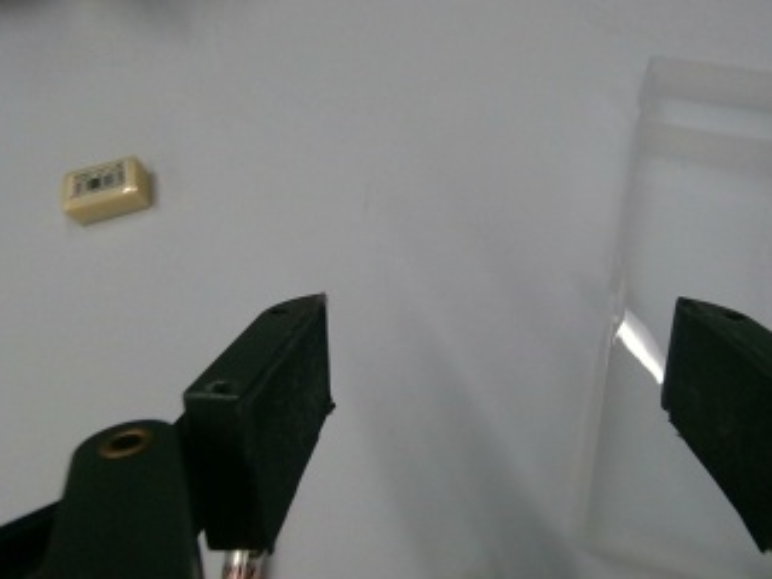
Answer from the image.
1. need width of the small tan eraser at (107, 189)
I'd estimate 25 millimetres.
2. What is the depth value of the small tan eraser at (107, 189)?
Close to 232 millimetres.
